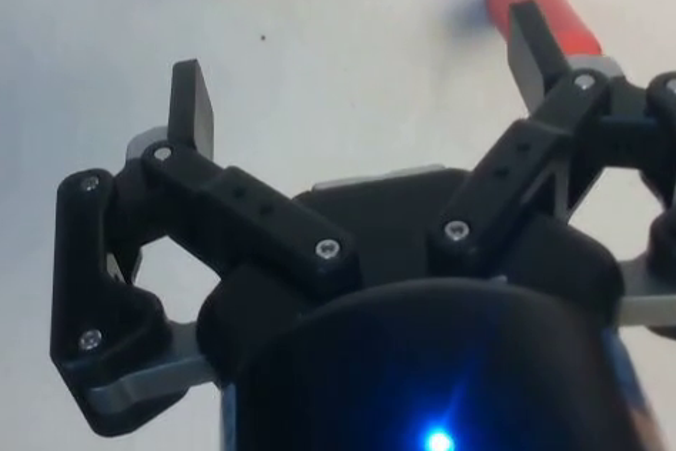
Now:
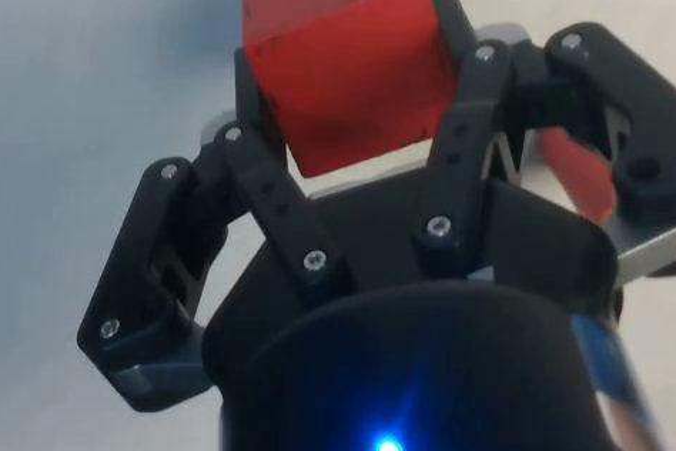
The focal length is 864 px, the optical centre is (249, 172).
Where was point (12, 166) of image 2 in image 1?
[21, 6]
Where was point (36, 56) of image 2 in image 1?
out of view
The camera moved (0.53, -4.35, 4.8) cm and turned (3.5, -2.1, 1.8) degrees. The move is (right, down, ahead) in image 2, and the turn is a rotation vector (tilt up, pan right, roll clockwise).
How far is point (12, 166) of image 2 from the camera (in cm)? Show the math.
Match in image 1: (21, 6)
Lens distortion: small
With the camera's turn undone = (21, 6) rotated by (-3.5, 2.1, -1.8) degrees = (52, 68)
Disparity in y = 68 - 166 = -98 px
Pixels from centre = 68 - 172 = -104 px
Depth = (focal length · move down - pixels from centre · move ahead) / disparity = (864 · (-4.35) - (-104) · 4.8) / (-98) = (-3758.4 - (-499.2)) / (-98) = -3259.2 / (-98) = 33.3 cm
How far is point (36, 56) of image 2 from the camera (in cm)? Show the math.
Match in image 1: out of view, so can't triangulate
Depth ≈ 31.0 cm
